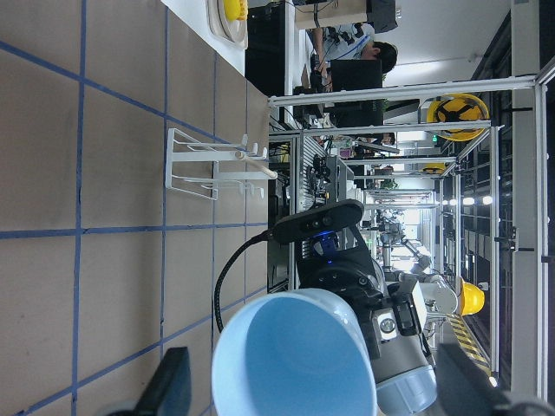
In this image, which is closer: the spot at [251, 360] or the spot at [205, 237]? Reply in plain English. The spot at [251, 360] is closer to the camera.
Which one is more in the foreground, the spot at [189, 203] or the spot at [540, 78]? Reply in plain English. The spot at [189, 203] is closer.
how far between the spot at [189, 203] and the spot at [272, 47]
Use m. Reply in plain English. 1.562 m
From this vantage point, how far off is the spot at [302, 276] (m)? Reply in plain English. Close to 0.376 m.
